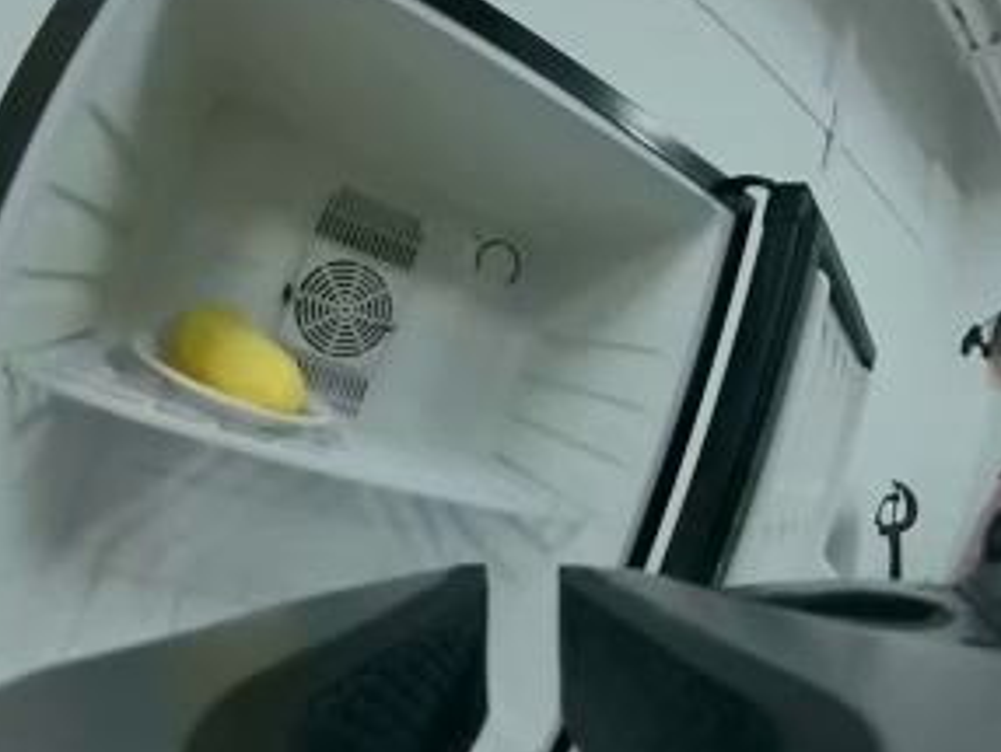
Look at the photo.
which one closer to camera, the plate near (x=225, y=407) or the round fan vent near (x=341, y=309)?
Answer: the plate
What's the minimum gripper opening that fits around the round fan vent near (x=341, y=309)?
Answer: 0.082 m
